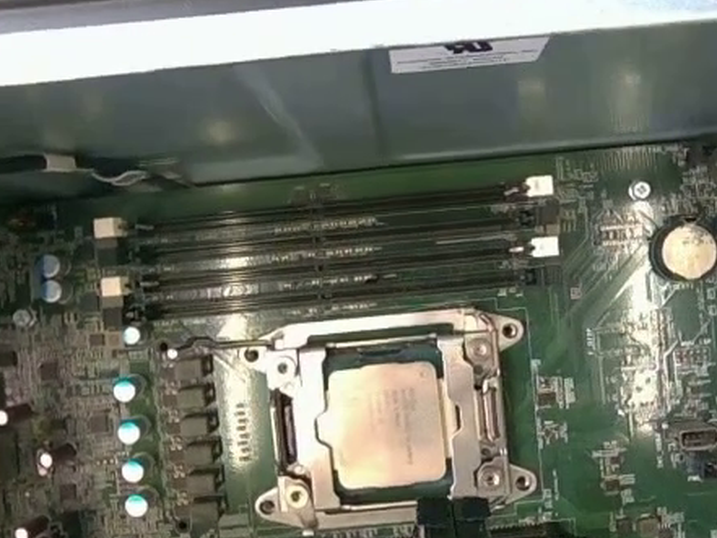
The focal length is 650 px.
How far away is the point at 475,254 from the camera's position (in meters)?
0.230

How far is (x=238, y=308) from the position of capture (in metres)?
0.238

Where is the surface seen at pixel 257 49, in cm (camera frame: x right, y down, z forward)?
(-1.3, -2.9, 8.7)

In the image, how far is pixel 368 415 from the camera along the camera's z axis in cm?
22.7

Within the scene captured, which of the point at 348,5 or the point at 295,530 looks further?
the point at 295,530

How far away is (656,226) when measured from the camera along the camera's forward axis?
0.227 meters

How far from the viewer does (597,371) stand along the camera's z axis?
228mm

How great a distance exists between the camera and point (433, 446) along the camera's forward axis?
22.5 cm

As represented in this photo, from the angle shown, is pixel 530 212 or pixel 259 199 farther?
pixel 259 199

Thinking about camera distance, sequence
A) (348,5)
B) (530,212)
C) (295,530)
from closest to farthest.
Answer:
(348,5) < (530,212) < (295,530)

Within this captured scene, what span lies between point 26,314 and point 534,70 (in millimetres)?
198

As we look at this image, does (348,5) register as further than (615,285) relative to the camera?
No

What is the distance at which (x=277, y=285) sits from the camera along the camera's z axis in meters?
0.236

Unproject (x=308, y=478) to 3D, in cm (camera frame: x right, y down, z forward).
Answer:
(-1.8, 7.6, 23.3)

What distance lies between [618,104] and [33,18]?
14.3 cm

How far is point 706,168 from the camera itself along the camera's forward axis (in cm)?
22.4

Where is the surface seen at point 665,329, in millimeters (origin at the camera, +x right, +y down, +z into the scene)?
(112, 22, 227)

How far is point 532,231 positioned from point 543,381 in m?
0.055

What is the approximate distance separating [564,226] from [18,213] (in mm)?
199

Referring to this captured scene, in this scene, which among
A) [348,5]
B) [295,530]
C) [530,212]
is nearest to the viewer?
[348,5]

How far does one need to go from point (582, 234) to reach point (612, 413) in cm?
6.6

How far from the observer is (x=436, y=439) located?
0.738 feet
